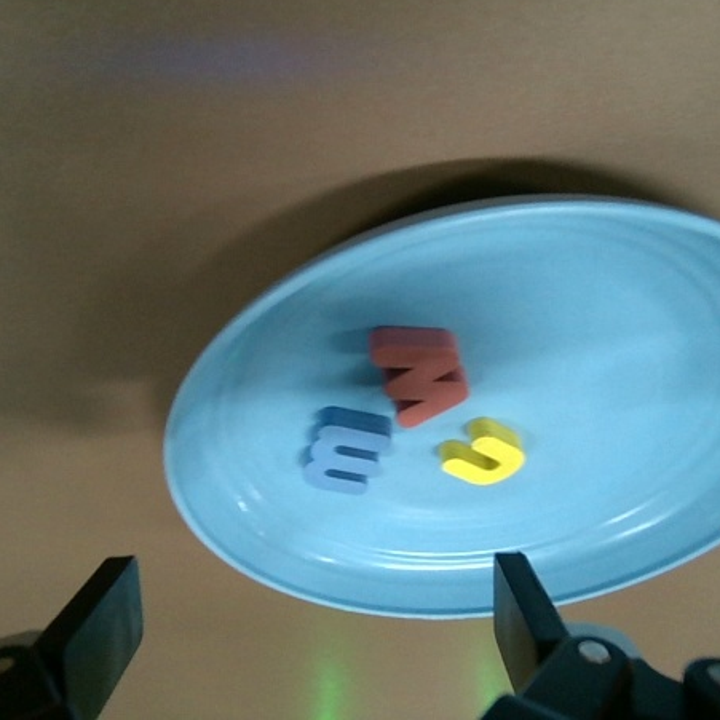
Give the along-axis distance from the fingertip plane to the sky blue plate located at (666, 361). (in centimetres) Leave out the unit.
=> 2.7
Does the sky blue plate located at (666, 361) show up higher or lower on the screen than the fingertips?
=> higher
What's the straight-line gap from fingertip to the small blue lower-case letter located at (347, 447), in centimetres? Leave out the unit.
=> 4.8
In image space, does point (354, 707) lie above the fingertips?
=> no
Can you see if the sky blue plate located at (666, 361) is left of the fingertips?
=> no
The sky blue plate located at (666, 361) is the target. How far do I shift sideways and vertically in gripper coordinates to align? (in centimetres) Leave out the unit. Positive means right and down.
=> [10.4, -5.0]
